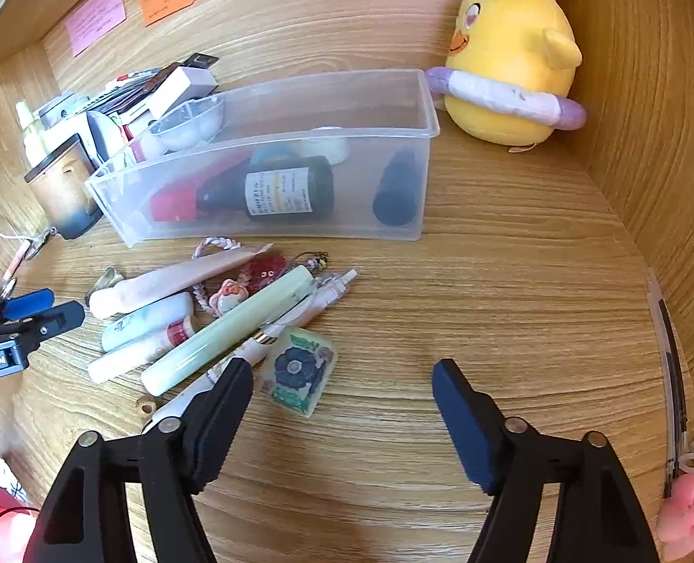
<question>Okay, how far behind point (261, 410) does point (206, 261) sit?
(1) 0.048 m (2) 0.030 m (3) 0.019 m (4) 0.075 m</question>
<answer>(1) 0.048 m</answer>
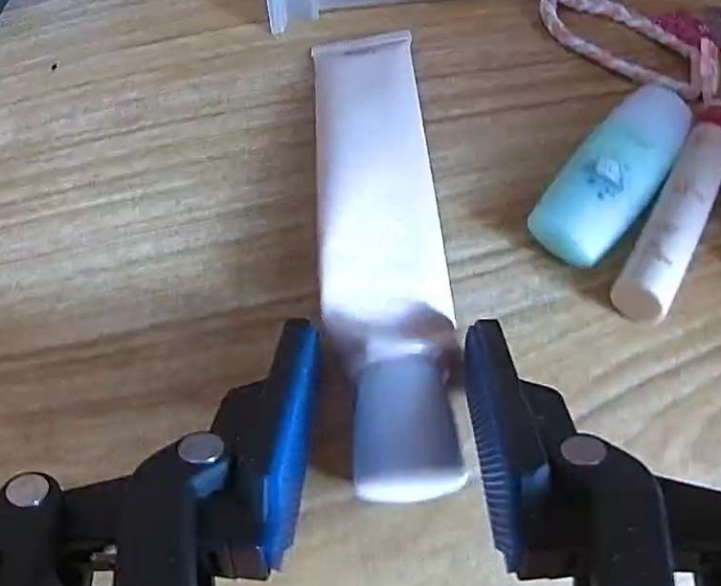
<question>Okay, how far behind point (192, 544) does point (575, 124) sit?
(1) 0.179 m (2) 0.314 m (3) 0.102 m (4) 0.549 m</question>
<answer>(3) 0.102 m</answer>
